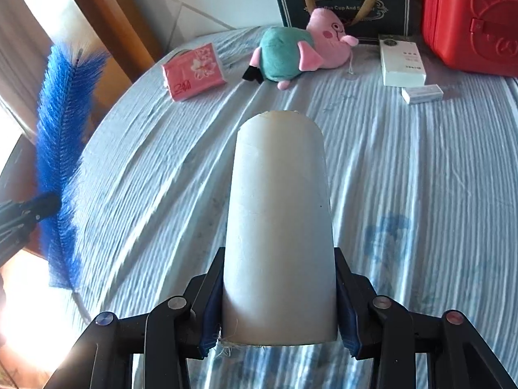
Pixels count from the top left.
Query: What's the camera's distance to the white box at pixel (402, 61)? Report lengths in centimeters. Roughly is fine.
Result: Estimated at 37 centimeters.
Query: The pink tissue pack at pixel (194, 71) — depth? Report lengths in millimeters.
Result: I'd say 448 millimeters.
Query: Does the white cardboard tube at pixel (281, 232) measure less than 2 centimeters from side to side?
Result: No.
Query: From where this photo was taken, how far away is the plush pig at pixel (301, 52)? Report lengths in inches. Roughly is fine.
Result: Depth: 16 inches.
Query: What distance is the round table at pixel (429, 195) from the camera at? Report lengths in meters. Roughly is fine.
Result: It's about 0.29 meters away.
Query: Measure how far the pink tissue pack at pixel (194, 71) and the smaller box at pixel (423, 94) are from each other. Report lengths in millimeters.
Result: 424 millimeters
